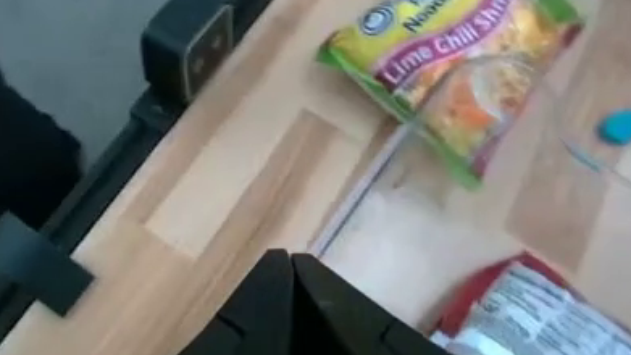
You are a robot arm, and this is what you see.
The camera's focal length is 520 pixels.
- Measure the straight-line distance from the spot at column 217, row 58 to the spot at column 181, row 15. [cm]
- 3.8 cm.
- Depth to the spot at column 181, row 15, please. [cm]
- 25.2 cm.
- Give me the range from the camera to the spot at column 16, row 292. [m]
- 0.237 m.
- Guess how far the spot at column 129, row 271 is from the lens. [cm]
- 25.4 cm.
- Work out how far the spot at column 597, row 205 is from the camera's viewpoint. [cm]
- 32.9 cm.
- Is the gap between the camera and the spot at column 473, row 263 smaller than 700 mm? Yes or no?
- Yes.
